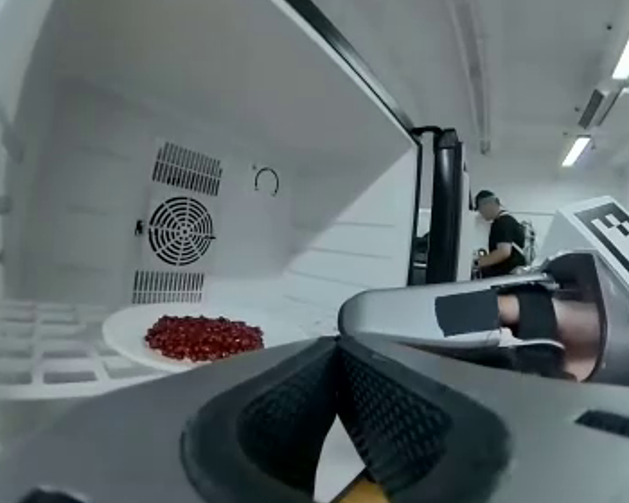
So how much further back is point x=538, y=22 than point x=130, y=379, then?
(A) 144.4 centimeters
(B) 95.7 centimeters
=> (A)
Ranking point x=299, y=11 and the fan grille at x=182, y=232 by distance from the camera, which comes out farther?
(A) the fan grille at x=182, y=232
(B) point x=299, y=11
=> (A)
Point x=126, y=137 or point x=243, y=67, farther from camera?
(A) point x=126, y=137
(B) point x=243, y=67
=> (A)
Is point x=428, y=230 in front of point x=133, y=363, as seen from the camera?
(A) Yes
(B) No
=> (B)
So how far is the fan grille at x=182, y=232 from point x=428, y=230?
(A) 14.7 centimeters
(B) 7.2 centimeters
(C) 30.0 centimeters
=> (C)
how far is point x=133, y=363 from point x=130, y=379 in real life
=> 1.3 centimeters
